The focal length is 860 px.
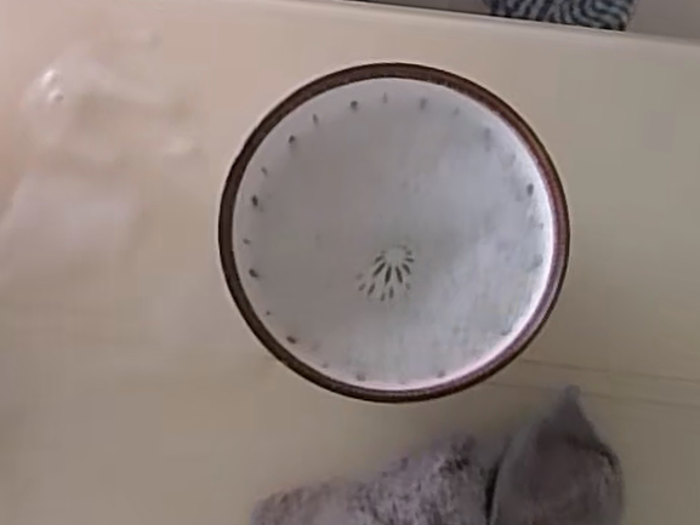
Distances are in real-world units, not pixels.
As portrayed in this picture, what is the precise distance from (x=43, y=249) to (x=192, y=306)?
0.072 metres

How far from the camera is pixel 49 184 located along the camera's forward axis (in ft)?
1.304

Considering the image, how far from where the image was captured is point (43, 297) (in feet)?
1.276

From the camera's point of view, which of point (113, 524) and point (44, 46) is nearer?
point (113, 524)

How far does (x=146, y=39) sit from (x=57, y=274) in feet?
0.392

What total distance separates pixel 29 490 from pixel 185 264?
114 millimetres

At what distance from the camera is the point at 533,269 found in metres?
0.330

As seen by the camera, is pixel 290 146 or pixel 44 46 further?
pixel 44 46

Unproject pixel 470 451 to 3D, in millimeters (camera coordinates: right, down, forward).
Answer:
(47, 73, 334)

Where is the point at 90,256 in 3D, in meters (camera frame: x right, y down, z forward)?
(-0.116, -0.003, 0.392)

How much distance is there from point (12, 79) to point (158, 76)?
6.6 centimetres

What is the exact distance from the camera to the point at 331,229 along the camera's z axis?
34.9 cm

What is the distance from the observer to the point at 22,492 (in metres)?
0.373

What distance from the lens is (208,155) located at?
403 millimetres

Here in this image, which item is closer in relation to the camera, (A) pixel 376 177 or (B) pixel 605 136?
(A) pixel 376 177

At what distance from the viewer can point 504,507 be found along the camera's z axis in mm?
330

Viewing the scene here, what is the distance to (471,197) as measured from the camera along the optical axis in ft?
1.112

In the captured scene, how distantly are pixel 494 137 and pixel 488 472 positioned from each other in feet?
0.434

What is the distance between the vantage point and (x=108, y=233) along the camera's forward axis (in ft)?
1.289

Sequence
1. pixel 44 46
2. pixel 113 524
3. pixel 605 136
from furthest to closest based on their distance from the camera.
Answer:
pixel 605 136
pixel 44 46
pixel 113 524

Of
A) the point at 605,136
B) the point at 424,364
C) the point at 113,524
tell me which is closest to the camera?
the point at 424,364

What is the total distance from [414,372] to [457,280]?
0.130ft

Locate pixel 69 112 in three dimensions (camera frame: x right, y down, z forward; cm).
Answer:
(-13.0, -7.0, 40.5)
